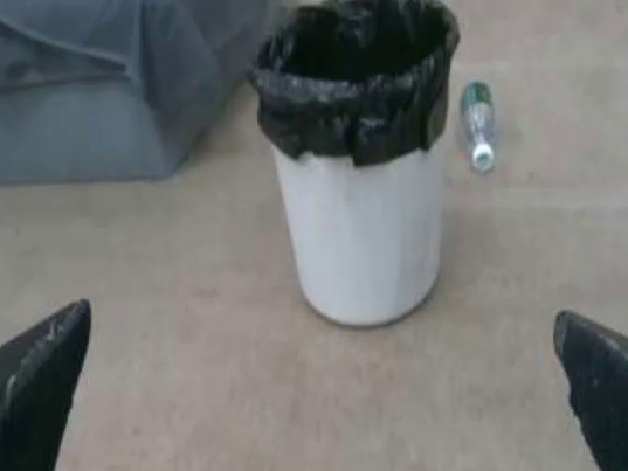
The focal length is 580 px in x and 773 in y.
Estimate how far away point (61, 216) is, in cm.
113.4
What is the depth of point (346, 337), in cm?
75.4
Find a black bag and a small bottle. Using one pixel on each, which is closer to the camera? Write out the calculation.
Black bag: pixel (357, 47), depth ≈ 78.1 cm
Small bottle: pixel (477, 109), depth ≈ 95.8 cm
Comparison: 78.1 < 95.8
Answer: black bag
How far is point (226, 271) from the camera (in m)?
0.90
